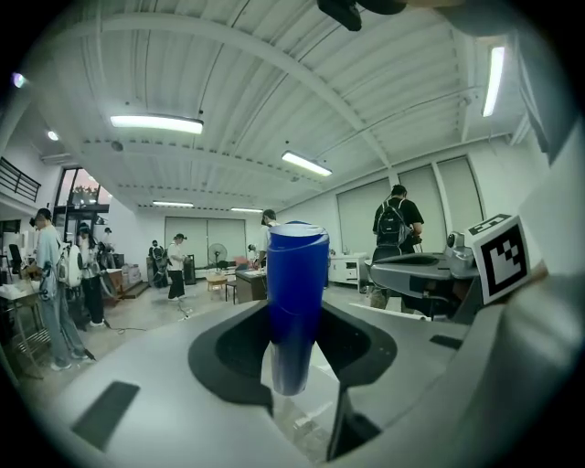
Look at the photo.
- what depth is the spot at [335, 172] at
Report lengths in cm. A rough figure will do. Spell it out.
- three hundred thirty-six centimetres
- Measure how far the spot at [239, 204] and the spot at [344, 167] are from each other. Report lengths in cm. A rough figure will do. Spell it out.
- three hundred forty-two centimetres
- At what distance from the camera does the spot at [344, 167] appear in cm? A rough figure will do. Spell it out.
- three hundred fifteen centimetres
